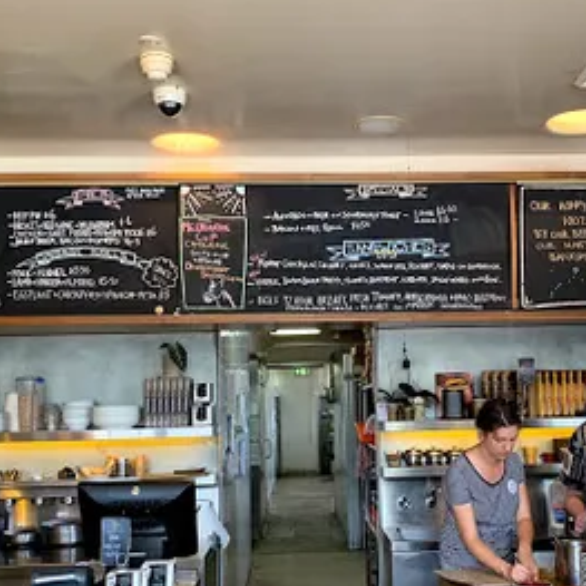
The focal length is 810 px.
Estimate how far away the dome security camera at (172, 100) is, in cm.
303.7
